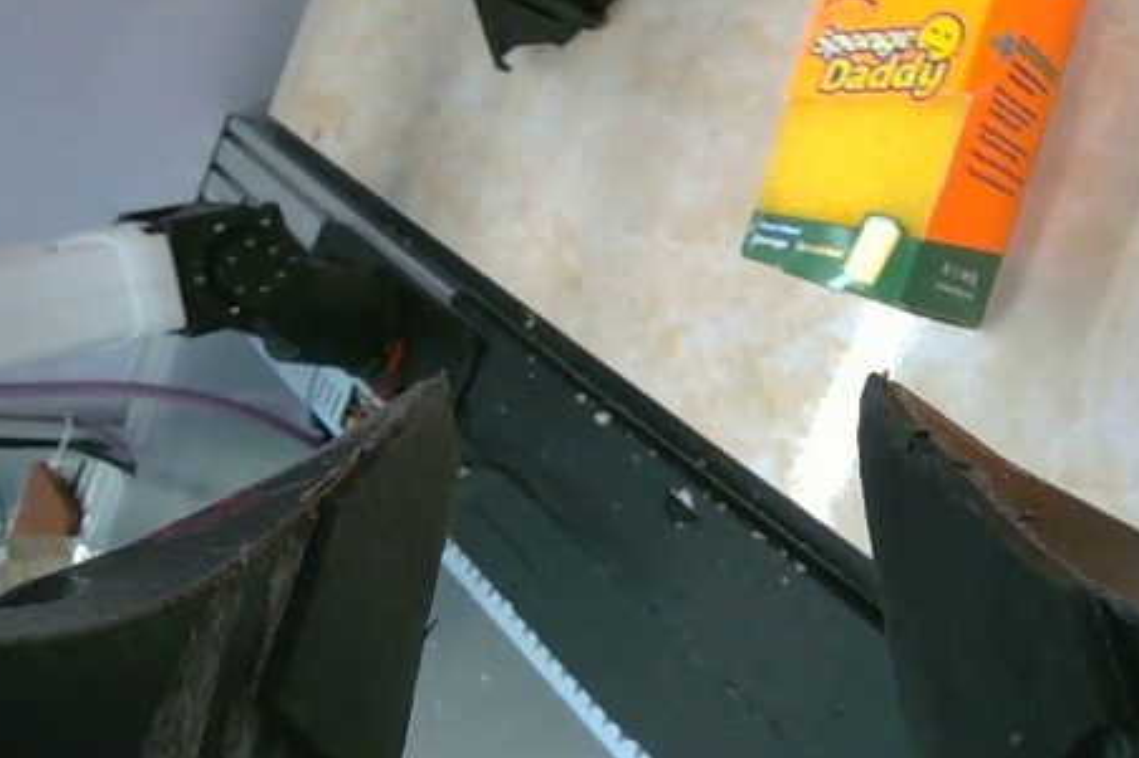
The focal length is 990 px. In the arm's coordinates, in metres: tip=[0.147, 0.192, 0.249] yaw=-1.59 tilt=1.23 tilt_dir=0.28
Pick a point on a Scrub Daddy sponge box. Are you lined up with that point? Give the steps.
Scrub Daddy sponge box: pixel (931, 56)
Where the gripper would land if lowered vertically: (1121, 464)
Offset right in the image ~ -0.029 m
Offset up in the image ~ 0.132 m
Image right, in the arm's axes = (cos(yaw), sin(yaw)) = (cos(-1.59), sin(-1.59)) = (-0.019, -1.000)
Image up, in the arm's axes = (-sin(yaw), cos(yaw)) = (1.000, -0.019)
Move = offset right * image right + offset up * image up = -0.029 * (-0.019, -1.000) + 0.132 * (1.000, -0.019) = (0.133, 0.026) m
Target = tip + move = (0.147, 0.192) + (0.133, 0.026) = (0.280, 0.218) m
Distance to move = sqrt(0.133**2 + 0.026**2) = 0.136 m
Lined up (within 0.02 m)? 0.136 >= 0.02, so no
